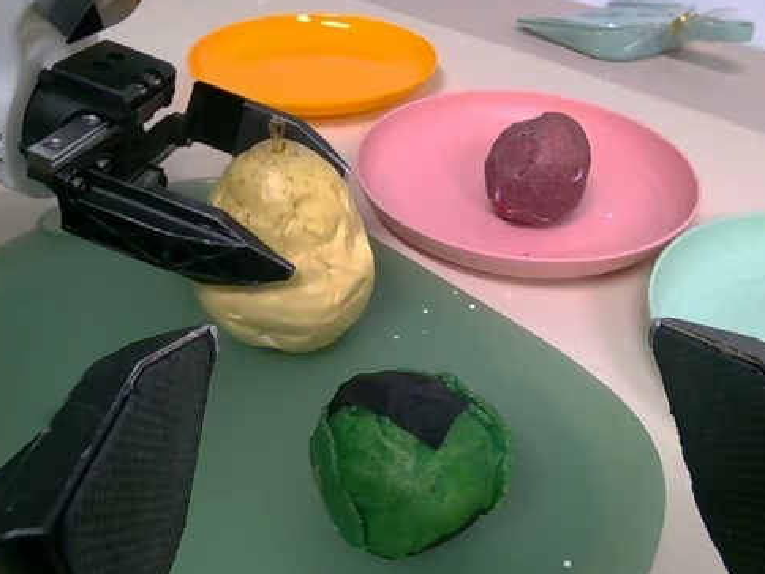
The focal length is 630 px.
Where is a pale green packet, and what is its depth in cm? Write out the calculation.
Location: (636, 26)
Edge pixels: (520, 29), (753, 29)
Size in the image = 753 − 520 = 233 px
Physical size ≈ 19.9 cm
Depth = focal length × physical size ÷ size in the image = 630 × 19.9 ÷ 233 = 53.8 cm
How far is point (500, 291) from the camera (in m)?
0.301
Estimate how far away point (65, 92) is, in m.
0.221
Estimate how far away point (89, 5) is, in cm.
19.9
